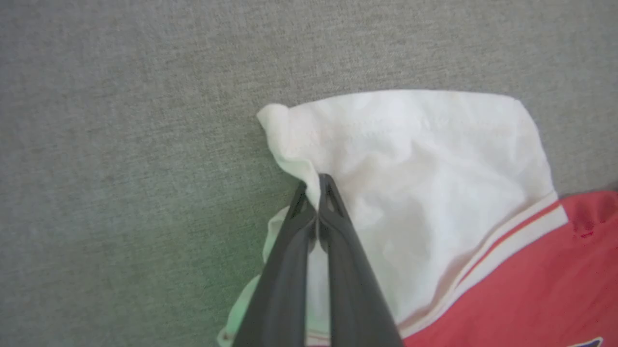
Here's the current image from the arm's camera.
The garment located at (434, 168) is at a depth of 10 cm.
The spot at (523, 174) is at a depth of 11 cm.
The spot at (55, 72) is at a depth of 8 cm.
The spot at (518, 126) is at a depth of 10 cm.
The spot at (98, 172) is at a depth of 8 cm.
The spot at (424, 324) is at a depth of 10 cm.
